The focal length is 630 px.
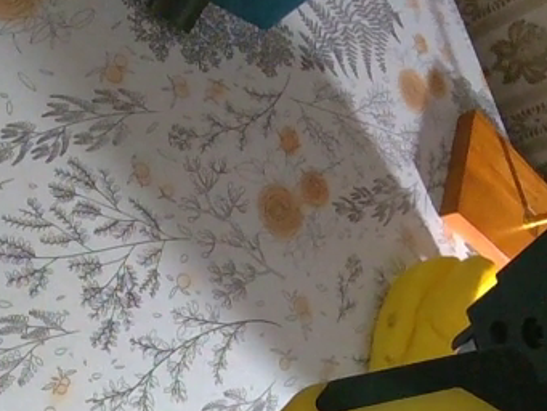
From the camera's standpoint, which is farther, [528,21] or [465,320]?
[528,21]

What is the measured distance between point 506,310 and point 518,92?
629mm

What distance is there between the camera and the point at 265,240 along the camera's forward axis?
16.41 inches

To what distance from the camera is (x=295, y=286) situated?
424 mm

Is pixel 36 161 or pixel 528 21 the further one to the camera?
pixel 528 21

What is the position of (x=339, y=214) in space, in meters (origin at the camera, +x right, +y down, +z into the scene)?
(0.048, 0.007, 0.473)

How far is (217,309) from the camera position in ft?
1.23

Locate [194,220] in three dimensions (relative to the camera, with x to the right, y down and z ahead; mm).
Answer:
(-49, 10, 383)

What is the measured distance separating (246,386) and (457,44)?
1.435 feet

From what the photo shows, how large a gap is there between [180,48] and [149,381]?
214mm

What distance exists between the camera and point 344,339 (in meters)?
0.44

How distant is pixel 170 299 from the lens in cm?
35.6

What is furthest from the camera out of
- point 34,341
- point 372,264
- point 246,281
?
point 372,264

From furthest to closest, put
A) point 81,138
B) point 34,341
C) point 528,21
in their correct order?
point 528,21, point 81,138, point 34,341

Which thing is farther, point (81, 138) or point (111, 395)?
point (81, 138)

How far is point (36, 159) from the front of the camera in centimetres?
32.4

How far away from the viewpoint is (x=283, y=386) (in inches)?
15.53

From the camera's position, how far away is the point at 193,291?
368 millimetres

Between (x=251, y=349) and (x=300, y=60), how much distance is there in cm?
22.8

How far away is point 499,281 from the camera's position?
0.479 ft

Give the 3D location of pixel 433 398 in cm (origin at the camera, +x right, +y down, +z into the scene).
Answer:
(2.8, 3.4, 11.0)

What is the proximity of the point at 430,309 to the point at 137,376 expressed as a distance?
0.713 ft

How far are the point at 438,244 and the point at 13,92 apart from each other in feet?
1.20
